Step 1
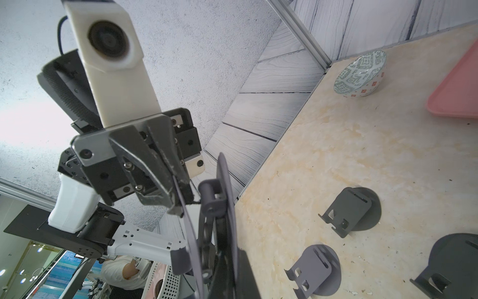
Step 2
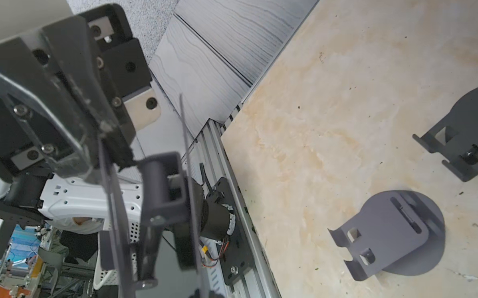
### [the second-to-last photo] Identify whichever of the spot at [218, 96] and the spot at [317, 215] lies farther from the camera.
The spot at [218, 96] is the farther one.

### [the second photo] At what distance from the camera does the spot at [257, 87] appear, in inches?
I'd estimate 22.6 inches.

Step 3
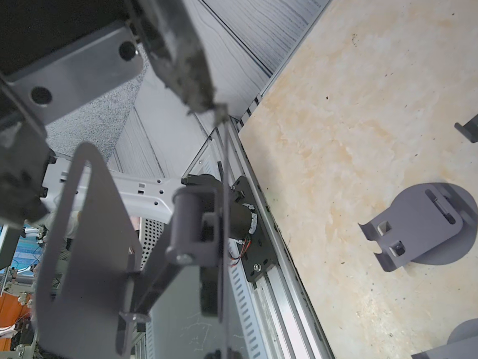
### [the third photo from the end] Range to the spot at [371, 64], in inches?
About 14.8 inches from the camera.

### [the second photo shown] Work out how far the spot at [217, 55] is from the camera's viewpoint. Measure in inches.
The spot at [217, 55] sits about 24.2 inches away.

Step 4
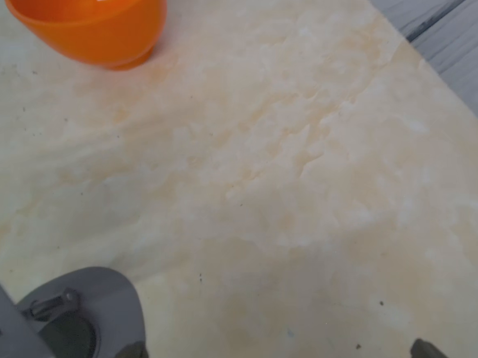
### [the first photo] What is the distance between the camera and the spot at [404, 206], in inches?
About 9.9 inches.

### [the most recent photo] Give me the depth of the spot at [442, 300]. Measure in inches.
It's about 5.7 inches away.

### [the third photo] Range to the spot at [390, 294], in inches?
Roughly 12.2 inches.

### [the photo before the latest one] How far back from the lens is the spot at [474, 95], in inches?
Depth: 12.2 inches.

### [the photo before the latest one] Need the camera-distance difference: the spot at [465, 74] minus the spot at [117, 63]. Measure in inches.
Close to 8.1 inches.

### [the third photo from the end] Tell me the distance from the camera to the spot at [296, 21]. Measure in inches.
Estimated at 23.9 inches.

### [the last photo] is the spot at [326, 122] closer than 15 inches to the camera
Yes.

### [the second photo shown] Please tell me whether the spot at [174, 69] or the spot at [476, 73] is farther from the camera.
The spot at [174, 69] is more distant.

